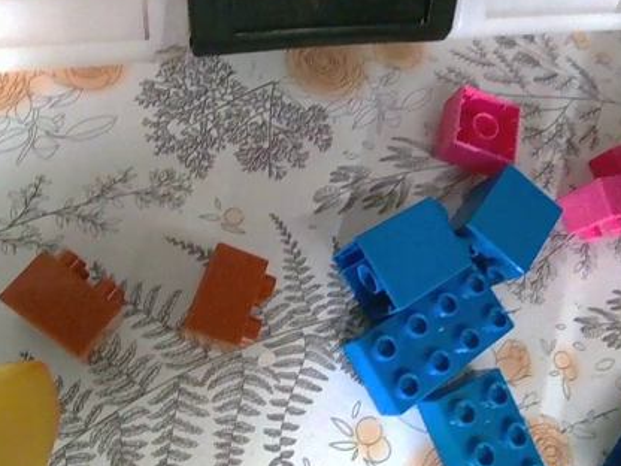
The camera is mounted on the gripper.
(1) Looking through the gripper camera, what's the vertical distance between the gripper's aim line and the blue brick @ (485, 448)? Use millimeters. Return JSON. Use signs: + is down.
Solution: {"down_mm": 114}
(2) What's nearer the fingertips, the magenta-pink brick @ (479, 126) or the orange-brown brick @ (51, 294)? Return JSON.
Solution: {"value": "orange-brown brick"}
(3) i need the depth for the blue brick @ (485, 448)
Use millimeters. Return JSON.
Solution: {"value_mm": 215}
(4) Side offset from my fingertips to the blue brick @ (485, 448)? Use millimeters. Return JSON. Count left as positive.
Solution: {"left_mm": -55}
